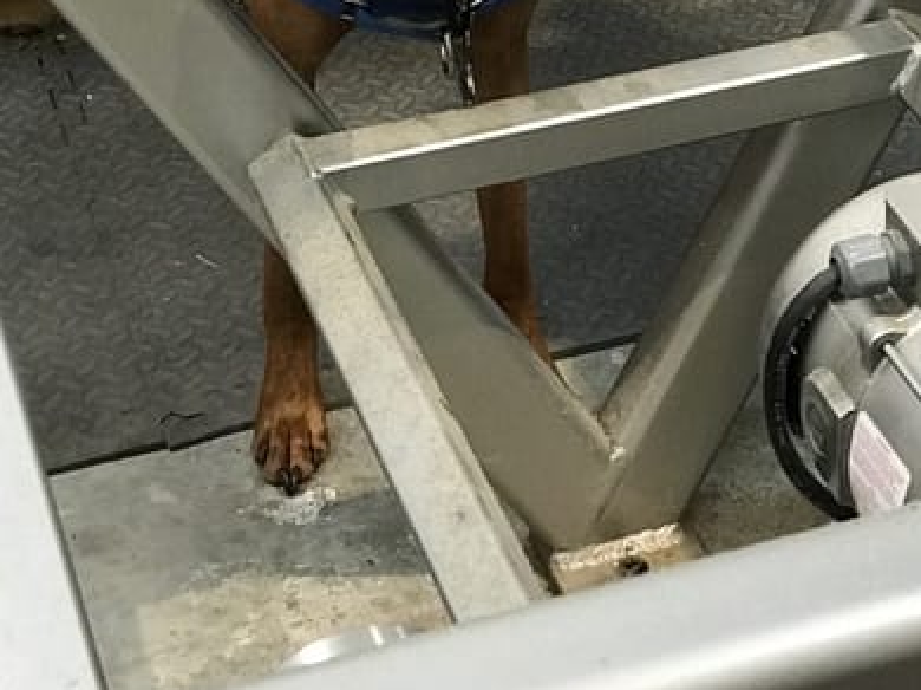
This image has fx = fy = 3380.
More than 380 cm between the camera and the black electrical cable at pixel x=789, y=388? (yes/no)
No

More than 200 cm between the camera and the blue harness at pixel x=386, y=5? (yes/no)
Yes

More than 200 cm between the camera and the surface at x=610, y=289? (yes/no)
Yes

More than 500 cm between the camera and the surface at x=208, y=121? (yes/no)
No

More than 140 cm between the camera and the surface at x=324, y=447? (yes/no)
Yes

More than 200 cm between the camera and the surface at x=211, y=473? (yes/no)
Yes

